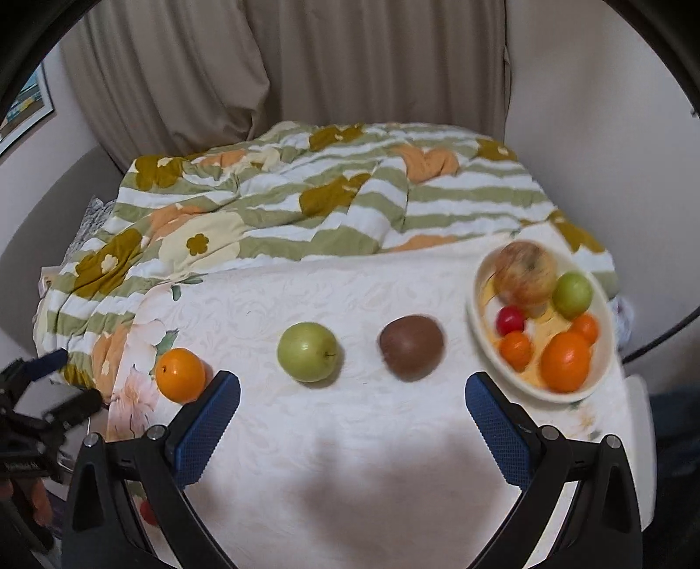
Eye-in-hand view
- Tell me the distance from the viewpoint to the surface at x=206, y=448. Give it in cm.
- I'd estimate 7.2 centimeters.
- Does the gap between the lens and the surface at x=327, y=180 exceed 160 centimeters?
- no
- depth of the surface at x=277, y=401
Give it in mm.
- Estimated at 238 millimeters.
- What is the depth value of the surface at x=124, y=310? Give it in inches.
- 22.4 inches from the camera.
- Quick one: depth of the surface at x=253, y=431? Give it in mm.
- That's 222 millimeters.
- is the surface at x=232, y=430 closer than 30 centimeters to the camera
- yes
